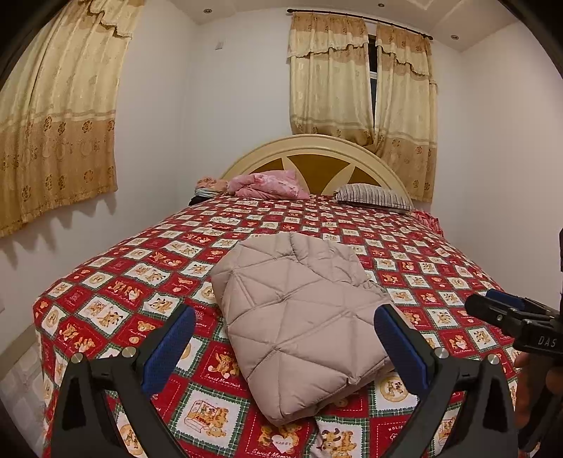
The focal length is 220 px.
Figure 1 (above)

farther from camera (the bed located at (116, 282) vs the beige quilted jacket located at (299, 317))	The bed
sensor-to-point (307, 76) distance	5.2 ft
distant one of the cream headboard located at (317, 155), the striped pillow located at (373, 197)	The cream headboard
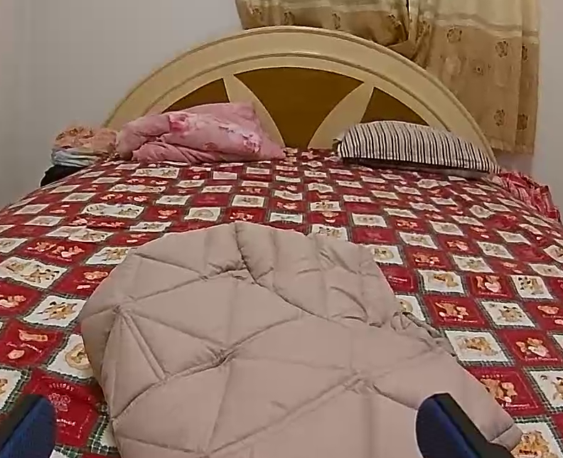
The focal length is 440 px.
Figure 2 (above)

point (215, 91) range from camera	6.2 ft
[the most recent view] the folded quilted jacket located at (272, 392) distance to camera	0.9 ft
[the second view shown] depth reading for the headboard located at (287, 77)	6.1 ft
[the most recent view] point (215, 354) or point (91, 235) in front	Point (215, 354)
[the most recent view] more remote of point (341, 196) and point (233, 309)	Point (341, 196)
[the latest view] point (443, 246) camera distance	2.8 ft
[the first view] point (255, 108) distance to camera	5.8 ft
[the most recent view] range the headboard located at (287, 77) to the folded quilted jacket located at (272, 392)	5.8 ft
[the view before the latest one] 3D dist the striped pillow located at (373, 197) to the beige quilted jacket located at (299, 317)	4.8 ft
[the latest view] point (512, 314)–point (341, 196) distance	2.1 ft
